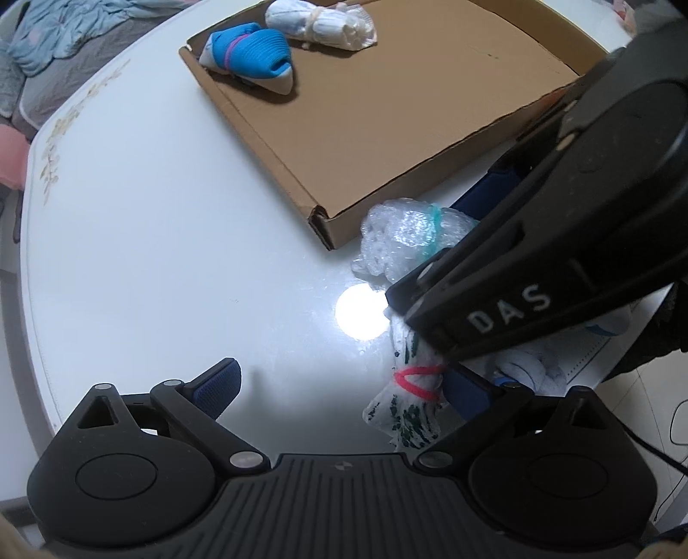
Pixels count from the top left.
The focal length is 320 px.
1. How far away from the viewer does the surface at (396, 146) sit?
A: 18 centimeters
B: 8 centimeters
A
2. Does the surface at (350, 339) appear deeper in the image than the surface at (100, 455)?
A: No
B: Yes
B
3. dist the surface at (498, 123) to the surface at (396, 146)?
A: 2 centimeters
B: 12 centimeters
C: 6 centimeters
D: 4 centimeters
C
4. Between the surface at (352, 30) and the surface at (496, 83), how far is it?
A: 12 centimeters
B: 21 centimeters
A
